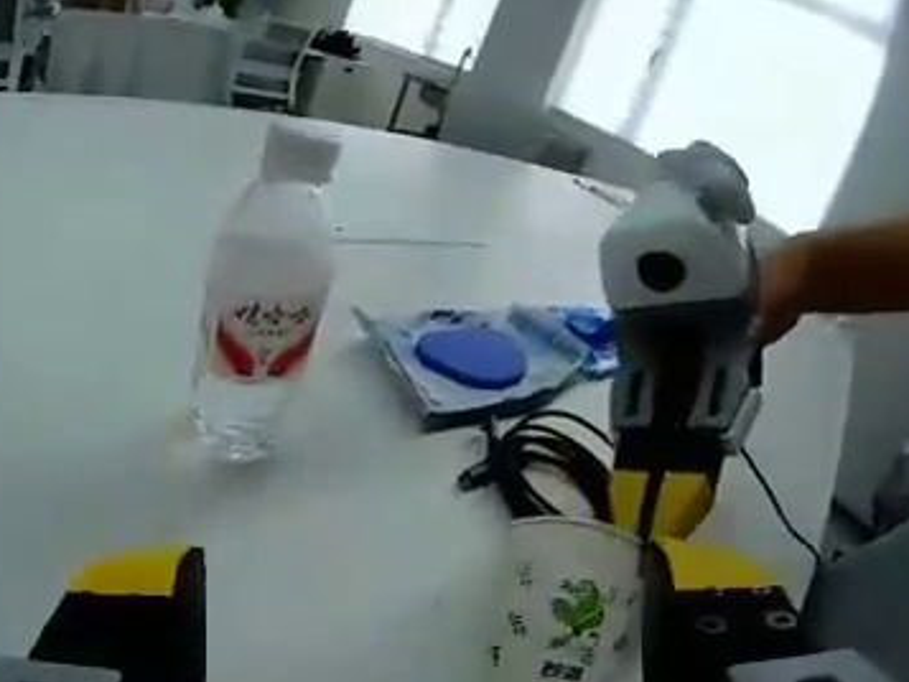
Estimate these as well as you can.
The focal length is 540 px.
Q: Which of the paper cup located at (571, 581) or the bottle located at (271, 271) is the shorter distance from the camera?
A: The paper cup is closer.
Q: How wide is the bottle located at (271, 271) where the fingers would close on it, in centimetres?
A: Roughly 5.6 centimetres.
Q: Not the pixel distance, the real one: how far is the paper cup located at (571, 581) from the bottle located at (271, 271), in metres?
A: It comes to 0.177 metres.
